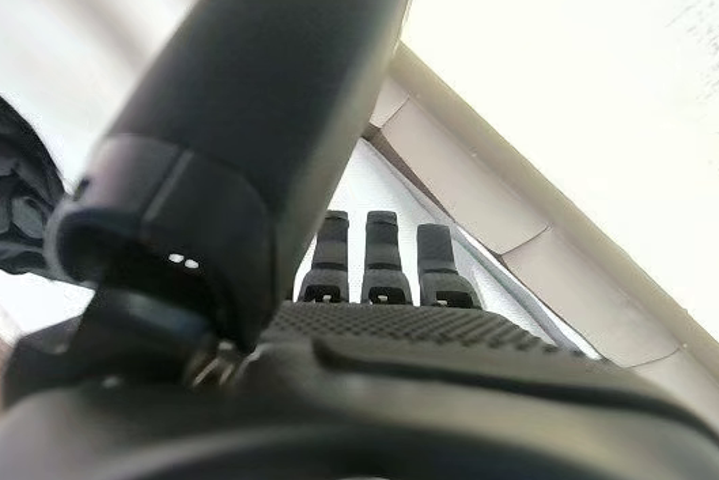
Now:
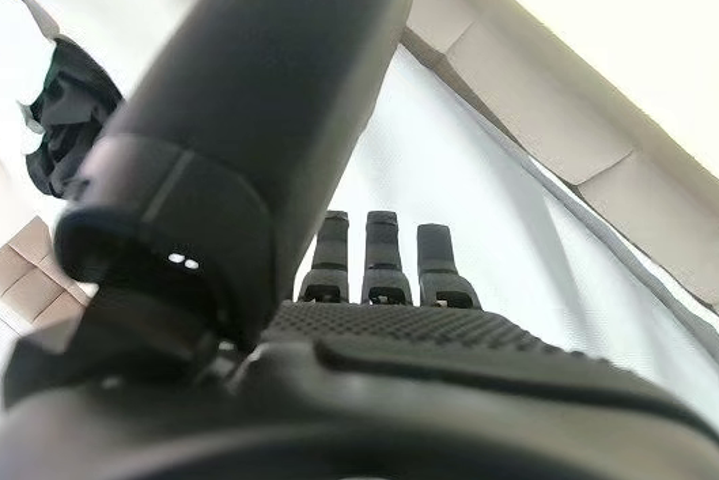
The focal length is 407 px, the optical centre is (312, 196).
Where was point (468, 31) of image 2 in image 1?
[401, 110]
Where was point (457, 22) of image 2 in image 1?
[392, 101]
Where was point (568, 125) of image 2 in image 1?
[491, 199]
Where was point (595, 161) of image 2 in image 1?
[516, 234]
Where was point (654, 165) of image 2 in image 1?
[567, 238]
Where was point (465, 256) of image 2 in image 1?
hidden
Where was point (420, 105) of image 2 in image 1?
[355, 176]
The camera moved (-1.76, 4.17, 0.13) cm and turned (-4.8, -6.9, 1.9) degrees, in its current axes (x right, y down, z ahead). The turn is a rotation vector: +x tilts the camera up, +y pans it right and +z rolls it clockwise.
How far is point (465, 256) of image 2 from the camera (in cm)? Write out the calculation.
Match in image 1: hidden, so can't triangulate
Depth by eye ≈ 52.9 cm
